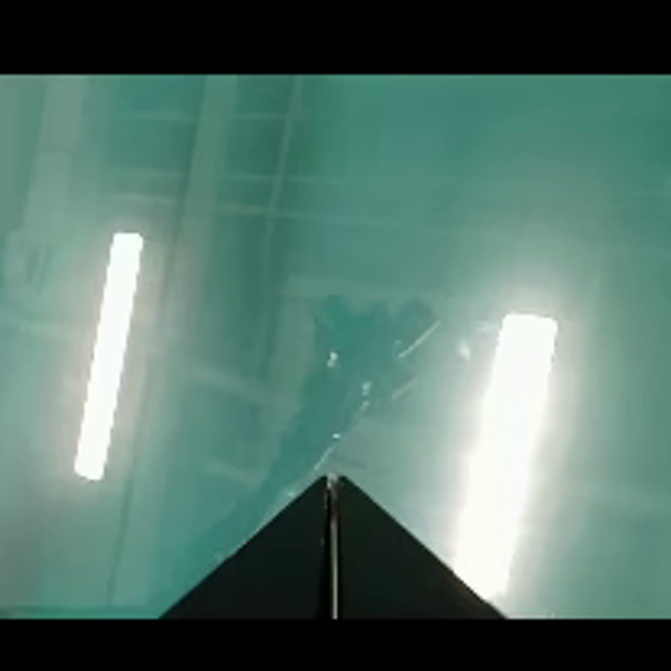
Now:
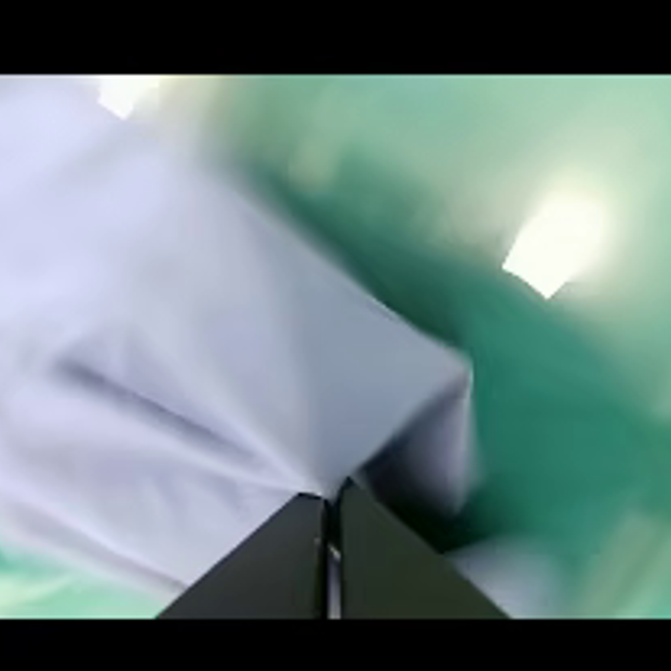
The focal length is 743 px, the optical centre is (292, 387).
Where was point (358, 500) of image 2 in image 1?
on the gripper
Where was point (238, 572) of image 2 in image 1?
on the gripper
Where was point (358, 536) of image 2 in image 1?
on the gripper
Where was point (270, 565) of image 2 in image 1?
on the gripper
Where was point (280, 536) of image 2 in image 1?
on the gripper
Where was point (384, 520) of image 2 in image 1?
on the gripper
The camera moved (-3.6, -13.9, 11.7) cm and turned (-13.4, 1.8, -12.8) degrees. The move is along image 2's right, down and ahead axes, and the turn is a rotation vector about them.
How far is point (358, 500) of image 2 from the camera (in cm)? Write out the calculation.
In image 1: it moves with the camera, so can't triangulate
Depth ≈ 14.9 cm
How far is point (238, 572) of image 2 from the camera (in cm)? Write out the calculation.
In image 1: it moves with the camera, so can't triangulate
Depth ≈ 11.8 cm
